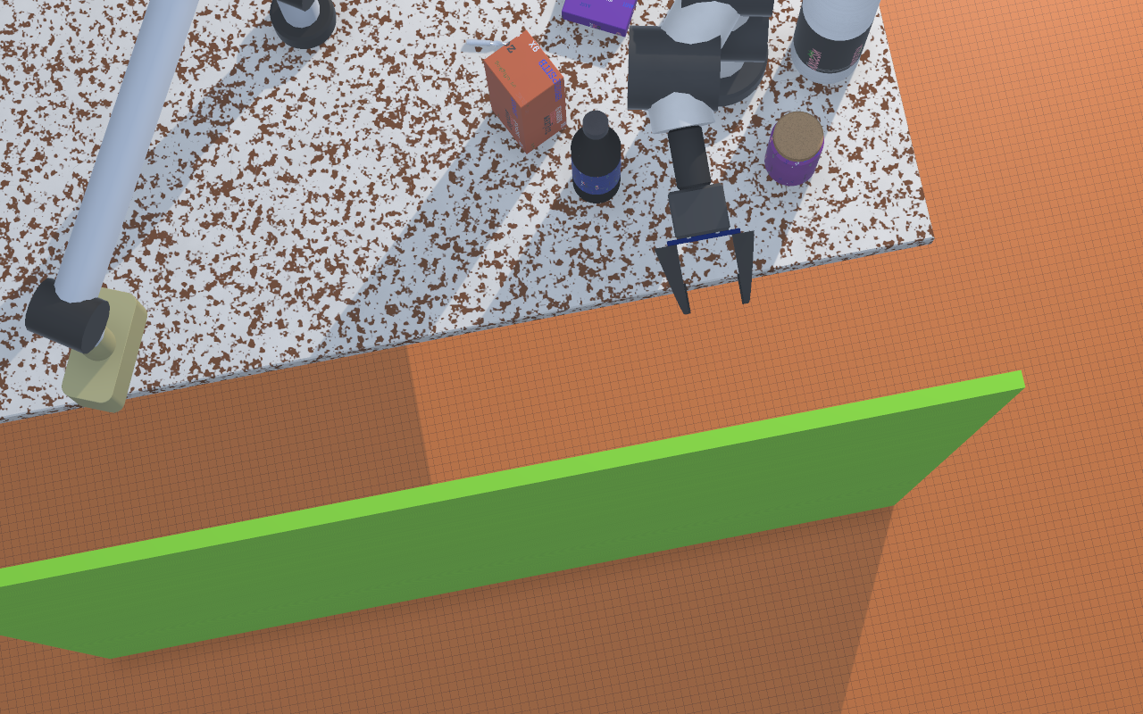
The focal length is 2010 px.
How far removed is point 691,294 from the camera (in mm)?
3309

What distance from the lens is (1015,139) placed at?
335.3 cm

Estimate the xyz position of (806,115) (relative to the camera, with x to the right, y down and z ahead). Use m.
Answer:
(0.282, -0.290, 2.411)

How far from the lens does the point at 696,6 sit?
2.294 m

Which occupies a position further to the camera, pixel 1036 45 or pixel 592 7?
pixel 1036 45

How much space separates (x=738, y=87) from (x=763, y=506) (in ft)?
2.210

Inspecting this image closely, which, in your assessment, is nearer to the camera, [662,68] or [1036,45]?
[662,68]

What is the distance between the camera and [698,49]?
7.538 feet

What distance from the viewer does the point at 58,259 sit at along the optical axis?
2.508m

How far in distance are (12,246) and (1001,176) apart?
1.648 m

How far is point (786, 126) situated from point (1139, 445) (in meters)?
1.148

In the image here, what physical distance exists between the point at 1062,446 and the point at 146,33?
176.9 cm

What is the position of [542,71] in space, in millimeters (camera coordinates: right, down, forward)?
(-34, -334, 2355)

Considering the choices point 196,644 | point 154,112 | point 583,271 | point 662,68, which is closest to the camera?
point 154,112

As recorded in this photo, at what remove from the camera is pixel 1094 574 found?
3.207 metres

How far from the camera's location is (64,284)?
211.8 cm

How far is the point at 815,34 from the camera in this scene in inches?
94.20
